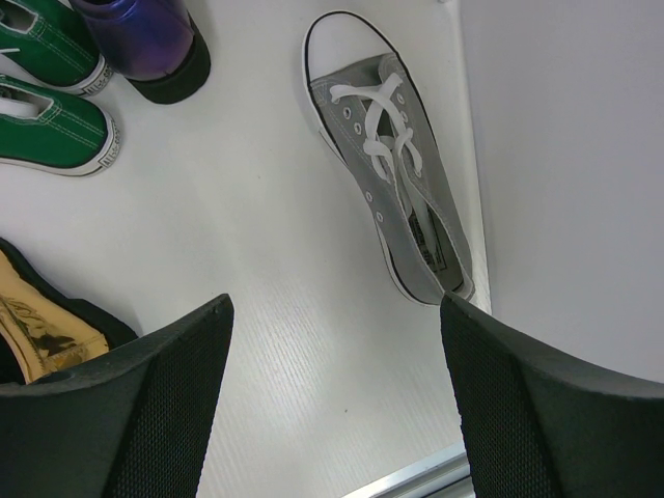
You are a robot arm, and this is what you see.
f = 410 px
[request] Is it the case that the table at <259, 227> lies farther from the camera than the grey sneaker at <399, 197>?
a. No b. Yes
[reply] b.
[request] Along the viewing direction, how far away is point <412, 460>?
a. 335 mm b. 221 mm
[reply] a.
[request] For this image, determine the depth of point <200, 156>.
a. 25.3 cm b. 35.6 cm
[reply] b.
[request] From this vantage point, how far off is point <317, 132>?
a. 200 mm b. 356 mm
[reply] b.
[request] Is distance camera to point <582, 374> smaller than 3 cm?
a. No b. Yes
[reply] a.
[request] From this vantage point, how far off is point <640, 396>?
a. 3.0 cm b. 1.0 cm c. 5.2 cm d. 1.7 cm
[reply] c.
